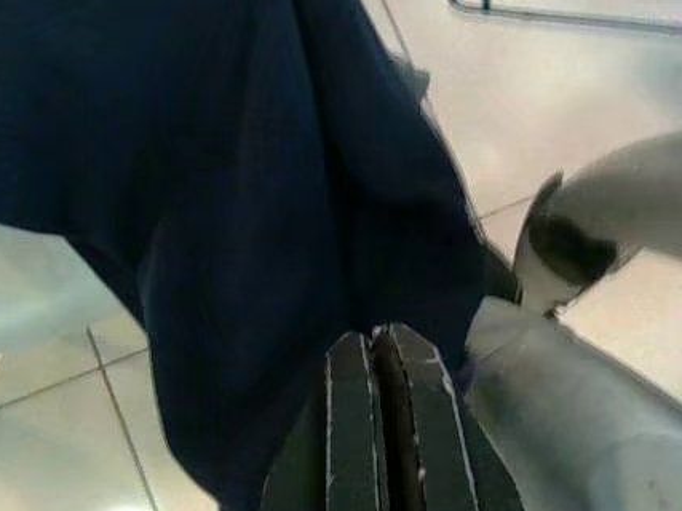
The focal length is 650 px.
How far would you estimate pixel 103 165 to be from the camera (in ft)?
0.513

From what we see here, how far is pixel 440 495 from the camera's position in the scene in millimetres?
69

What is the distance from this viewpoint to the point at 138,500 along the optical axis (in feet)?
2.567

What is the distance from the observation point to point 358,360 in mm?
94

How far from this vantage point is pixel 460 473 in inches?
2.82

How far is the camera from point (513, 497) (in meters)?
0.072

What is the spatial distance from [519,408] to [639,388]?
0.060 meters

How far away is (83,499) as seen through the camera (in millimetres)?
778

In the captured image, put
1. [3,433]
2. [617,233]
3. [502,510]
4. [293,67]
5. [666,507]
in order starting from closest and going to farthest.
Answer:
1. [502,510]
2. [293,67]
3. [666,507]
4. [617,233]
5. [3,433]

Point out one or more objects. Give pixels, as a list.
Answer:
- navy cloth [133,95]

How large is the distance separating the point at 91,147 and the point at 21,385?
2.498 feet

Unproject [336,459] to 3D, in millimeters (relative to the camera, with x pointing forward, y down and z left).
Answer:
(73, 23, 1)

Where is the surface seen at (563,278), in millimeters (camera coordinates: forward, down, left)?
(609, 22, -206)

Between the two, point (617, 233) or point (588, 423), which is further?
point (617, 233)

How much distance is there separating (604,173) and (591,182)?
1.3cm

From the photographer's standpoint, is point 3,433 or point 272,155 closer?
point 272,155

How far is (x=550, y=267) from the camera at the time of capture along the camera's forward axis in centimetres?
61.0

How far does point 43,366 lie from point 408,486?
0.846 meters
